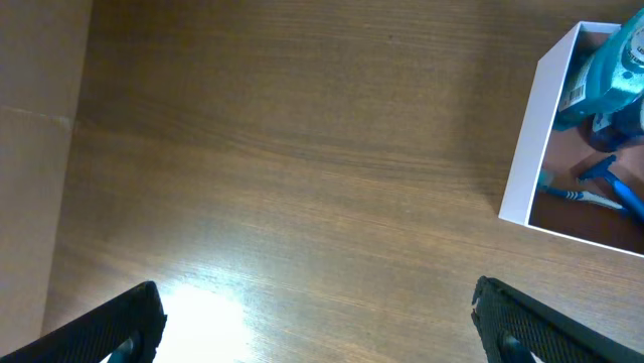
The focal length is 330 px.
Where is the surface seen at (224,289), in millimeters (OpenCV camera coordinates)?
(-147, 159, 485)

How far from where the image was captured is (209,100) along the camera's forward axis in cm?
50.1

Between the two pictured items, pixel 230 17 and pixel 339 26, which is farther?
pixel 230 17

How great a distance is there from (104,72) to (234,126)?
10.99 inches

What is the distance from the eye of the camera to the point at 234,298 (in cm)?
48.0

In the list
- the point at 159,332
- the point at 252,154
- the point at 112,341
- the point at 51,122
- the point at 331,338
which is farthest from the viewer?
the point at 51,122

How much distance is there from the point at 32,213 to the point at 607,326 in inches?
32.44

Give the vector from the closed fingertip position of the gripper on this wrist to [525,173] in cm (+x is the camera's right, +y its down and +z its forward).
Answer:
(20.4, -4.2, 23.1)

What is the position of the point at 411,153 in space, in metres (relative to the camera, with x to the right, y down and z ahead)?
(0.111, -0.037, 0.418)

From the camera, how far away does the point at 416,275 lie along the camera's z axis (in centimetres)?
41.2

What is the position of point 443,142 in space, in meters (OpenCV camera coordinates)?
(0.149, -0.050, 0.408)

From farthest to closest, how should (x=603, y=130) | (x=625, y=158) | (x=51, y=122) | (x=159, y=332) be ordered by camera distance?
1. (x=51, y=122)
2. (x=625, y=158)
3. (x=603, y=130)
4. (x=159, y=332)

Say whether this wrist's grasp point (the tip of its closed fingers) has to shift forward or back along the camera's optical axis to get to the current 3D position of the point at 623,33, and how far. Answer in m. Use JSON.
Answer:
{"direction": "forward", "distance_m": 0.155}

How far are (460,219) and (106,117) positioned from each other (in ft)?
1.915

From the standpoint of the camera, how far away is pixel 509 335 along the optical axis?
3.14 inches

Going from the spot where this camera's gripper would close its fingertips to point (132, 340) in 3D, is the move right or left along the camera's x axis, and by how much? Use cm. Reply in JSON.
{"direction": "left", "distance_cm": 4.7}

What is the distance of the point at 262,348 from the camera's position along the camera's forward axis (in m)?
0.466

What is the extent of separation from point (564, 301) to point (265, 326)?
37.7 cm

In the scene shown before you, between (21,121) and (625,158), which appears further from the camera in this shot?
(21,121)

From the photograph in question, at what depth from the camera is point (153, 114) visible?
0.529m

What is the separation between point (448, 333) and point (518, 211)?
18.0 cm

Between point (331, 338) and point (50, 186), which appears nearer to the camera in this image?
point (331, 338)

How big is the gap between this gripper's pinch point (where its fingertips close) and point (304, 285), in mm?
373

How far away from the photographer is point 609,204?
13.88 inches

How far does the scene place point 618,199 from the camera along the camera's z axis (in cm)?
35.6

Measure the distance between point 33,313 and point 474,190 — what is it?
74.4 centimetres

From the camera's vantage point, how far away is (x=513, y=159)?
0.385 metres
